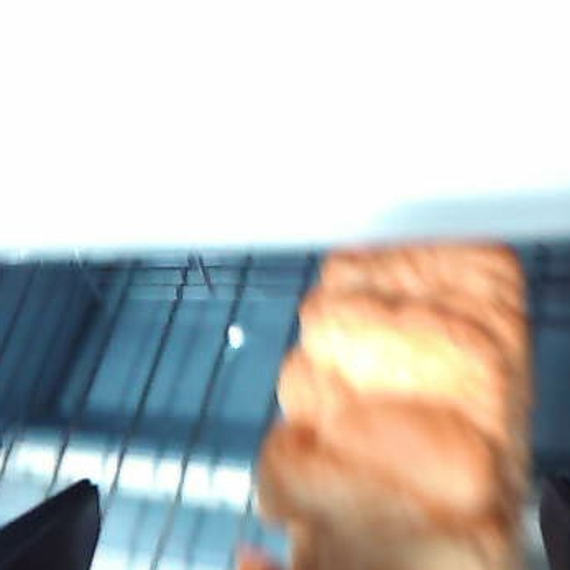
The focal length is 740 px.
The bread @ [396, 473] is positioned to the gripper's right.
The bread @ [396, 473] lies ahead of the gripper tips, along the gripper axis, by 16 mm.
